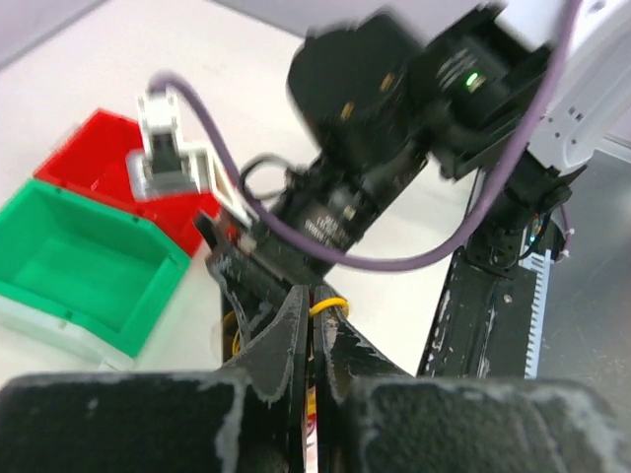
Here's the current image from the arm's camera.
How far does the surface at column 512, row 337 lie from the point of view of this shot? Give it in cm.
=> 51.9cm
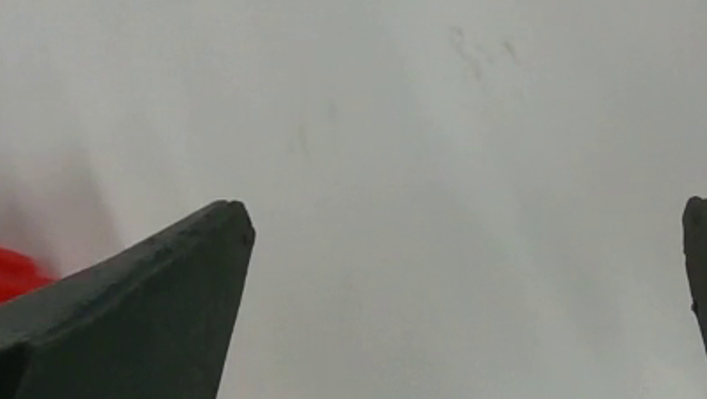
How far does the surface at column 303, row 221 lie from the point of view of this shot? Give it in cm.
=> 36.7cm
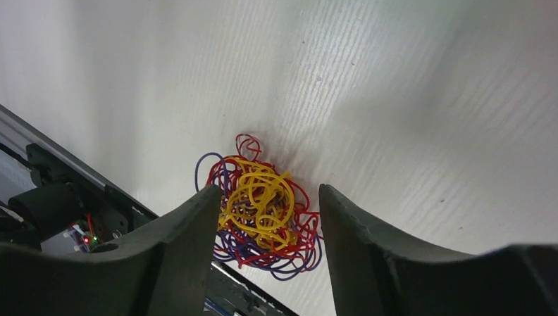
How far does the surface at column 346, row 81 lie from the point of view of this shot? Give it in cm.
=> 18.8cm
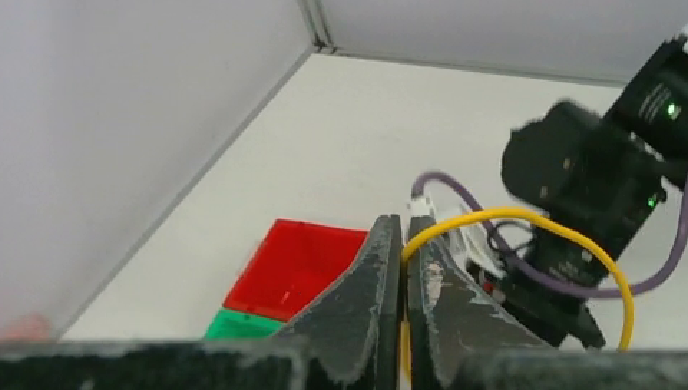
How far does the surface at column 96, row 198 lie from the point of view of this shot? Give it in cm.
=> 82.7cm
